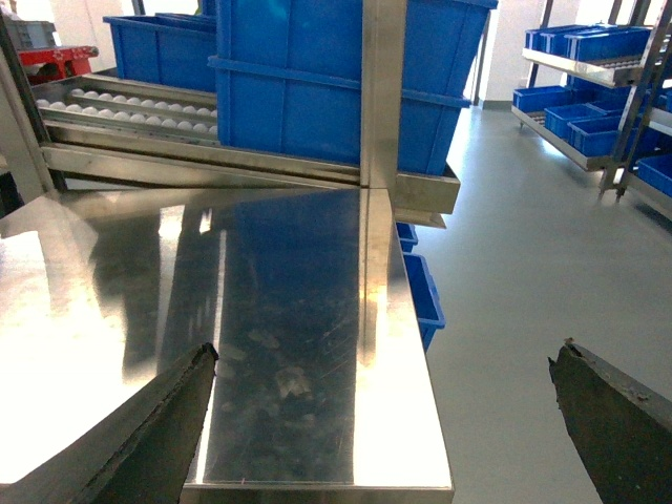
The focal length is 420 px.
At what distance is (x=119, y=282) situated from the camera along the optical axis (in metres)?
0.493

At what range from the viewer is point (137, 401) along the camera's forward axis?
8.0cm

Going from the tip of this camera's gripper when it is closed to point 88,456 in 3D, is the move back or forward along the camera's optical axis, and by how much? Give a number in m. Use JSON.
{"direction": "back", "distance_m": 0.033}

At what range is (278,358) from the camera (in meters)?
0.387

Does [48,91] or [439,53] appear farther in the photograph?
[48,91]

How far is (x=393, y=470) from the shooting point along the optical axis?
0.292 m

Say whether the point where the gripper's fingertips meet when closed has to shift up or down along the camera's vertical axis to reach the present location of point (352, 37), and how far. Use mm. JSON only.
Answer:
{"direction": "up", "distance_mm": 407}

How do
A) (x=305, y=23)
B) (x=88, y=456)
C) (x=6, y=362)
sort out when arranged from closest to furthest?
(x=88, y=456)
(x=6, y=362)
(x=305, y=23)

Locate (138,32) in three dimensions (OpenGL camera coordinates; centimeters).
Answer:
(-55.4, 62.0, -112.2)

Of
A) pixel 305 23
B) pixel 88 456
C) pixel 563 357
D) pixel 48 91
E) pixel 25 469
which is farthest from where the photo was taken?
pixel 48 91

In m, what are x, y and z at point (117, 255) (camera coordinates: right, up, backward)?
(-0.298, 0.008, -0.550)

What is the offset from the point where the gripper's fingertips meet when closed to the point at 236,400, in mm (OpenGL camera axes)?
(-97, -92, -244)

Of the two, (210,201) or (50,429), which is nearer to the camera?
(50,429)

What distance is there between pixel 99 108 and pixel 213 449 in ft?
3.302

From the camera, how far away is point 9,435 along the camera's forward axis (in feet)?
1.034

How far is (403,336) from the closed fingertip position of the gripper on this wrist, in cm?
32.1

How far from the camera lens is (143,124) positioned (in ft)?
3.060

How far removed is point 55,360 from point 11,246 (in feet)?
0.969

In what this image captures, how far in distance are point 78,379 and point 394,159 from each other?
561 millimetres

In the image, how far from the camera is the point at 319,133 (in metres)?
0.802

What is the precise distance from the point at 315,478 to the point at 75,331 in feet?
0.955

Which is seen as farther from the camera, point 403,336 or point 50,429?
point 403,336

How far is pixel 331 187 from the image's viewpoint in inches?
30.61

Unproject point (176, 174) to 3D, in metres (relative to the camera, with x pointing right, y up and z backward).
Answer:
(-0.304, 0.158, -0.762)

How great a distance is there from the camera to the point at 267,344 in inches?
15.85

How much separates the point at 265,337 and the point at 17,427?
8.01 inches

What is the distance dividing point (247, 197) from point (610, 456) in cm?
69.4
